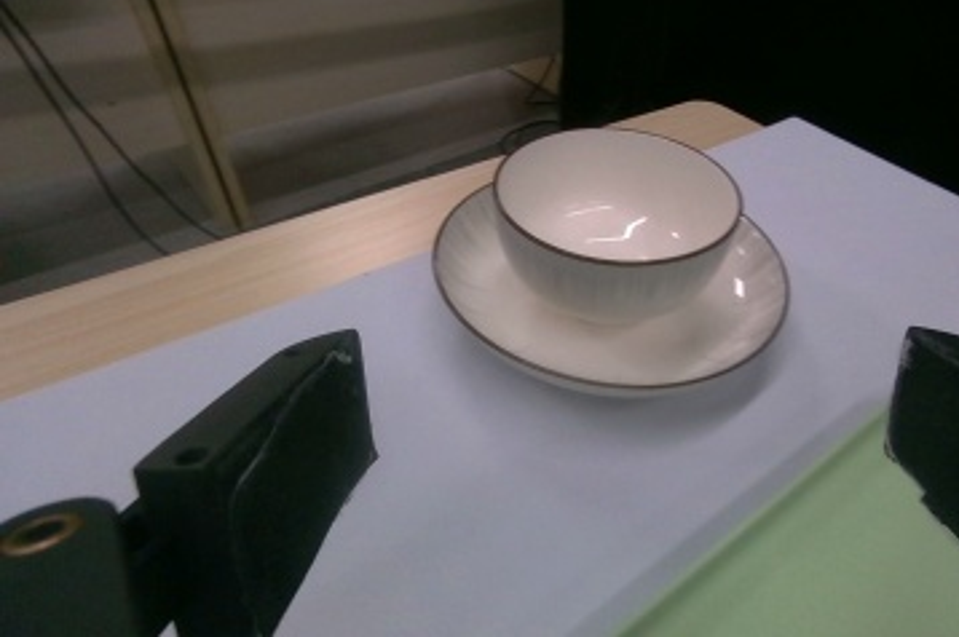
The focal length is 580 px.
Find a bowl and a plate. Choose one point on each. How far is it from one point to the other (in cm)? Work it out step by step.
Bowl: at (617, 199), depth ≈ 31.8 cm
Plate: at (652, 357), depth ≈ 28.3 cm
Gap in the image plane ≈ 8.5 cm
Depth gap = 31.8 - 28.3 = 3.5 cm
Total distance = sqrt(gap in the image plane^2 + depth gap^2) = sqrt(8.5^2 + 3.5^2) = 9.2 cm
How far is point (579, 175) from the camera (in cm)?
30.8
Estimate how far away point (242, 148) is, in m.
1.524
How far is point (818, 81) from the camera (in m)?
0.939
